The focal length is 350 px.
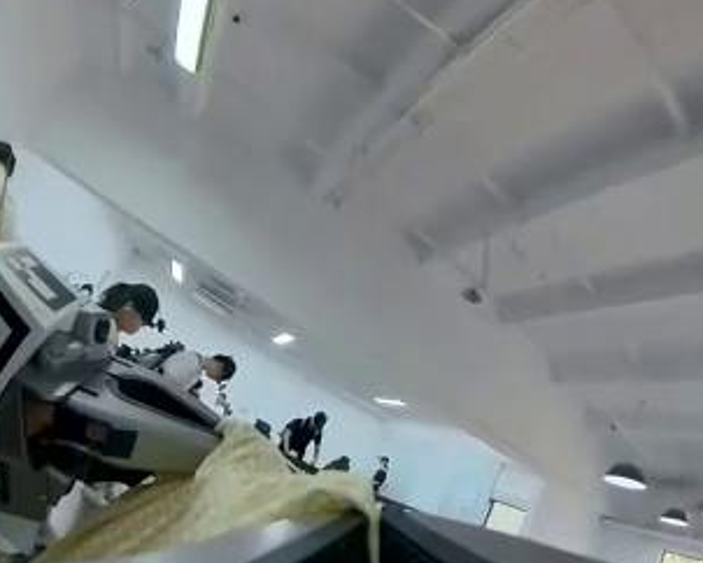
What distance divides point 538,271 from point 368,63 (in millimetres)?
2763

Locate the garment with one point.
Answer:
(196, 501)

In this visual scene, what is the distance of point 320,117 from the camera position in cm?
299.2

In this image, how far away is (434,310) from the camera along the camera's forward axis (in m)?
4.294

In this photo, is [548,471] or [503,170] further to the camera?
[548,471]

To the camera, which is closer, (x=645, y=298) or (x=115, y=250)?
(x=645, y=298)

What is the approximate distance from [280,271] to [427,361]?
206.4cm

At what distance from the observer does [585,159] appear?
233.9 centimetres

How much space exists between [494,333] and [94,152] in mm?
5206

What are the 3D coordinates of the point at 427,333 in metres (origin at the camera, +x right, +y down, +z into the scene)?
(0.934, 0.638, 4.218)

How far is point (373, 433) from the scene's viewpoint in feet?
19.213

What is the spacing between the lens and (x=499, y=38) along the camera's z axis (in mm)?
1955

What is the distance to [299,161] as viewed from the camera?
141.27 inches

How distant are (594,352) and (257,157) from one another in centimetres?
487.7

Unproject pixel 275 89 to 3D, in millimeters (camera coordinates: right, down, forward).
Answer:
(-661, -1660, 2901)

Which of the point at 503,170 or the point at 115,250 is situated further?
the point at 115,250

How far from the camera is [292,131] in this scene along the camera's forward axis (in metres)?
3.267

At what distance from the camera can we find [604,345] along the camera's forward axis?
3.825 meters
